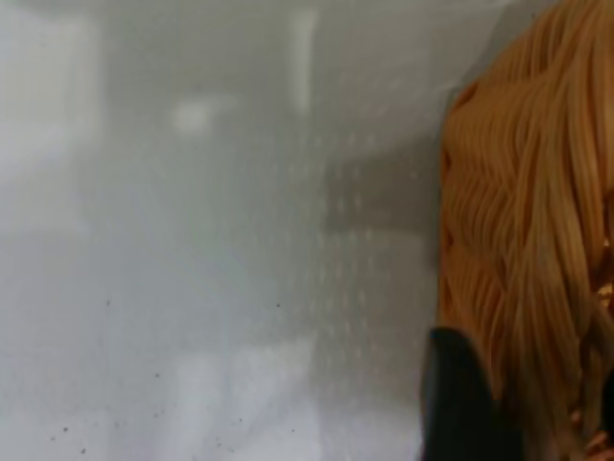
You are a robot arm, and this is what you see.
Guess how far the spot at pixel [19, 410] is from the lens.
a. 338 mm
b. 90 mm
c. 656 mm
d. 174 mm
d
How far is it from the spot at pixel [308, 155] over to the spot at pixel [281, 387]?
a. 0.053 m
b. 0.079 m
b
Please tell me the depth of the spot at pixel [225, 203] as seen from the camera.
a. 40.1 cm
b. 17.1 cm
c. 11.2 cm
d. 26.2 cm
b
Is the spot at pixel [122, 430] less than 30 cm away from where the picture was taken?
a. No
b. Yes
b
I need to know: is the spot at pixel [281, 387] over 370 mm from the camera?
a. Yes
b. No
b
